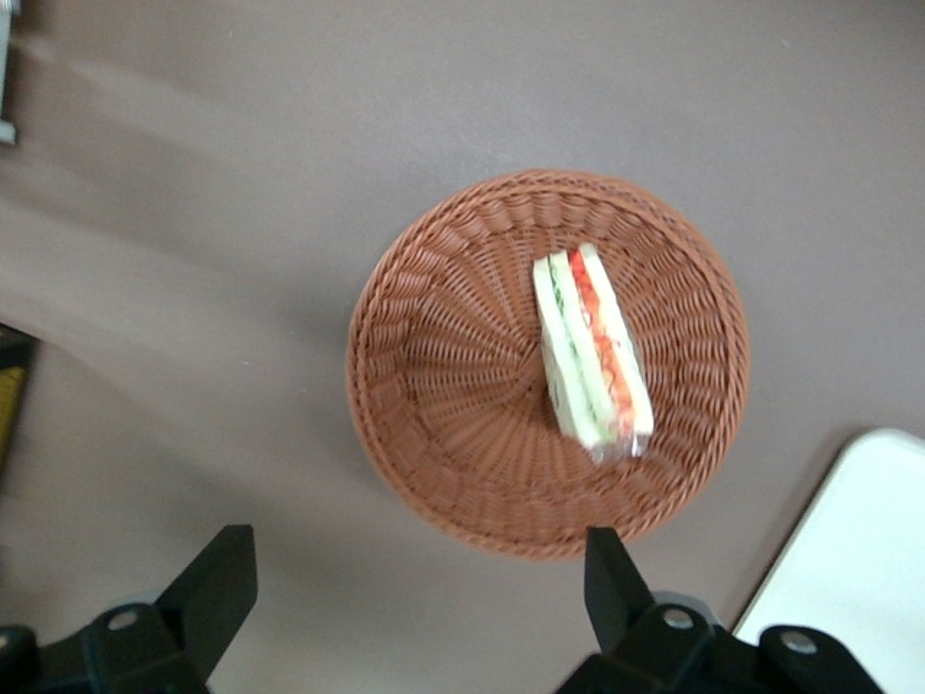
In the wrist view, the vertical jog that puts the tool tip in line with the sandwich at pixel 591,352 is 2.0 centimeters up.
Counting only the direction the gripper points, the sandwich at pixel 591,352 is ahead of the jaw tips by 20.5 centimeters.
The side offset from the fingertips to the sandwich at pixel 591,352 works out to 9.4 centimeters to the right.
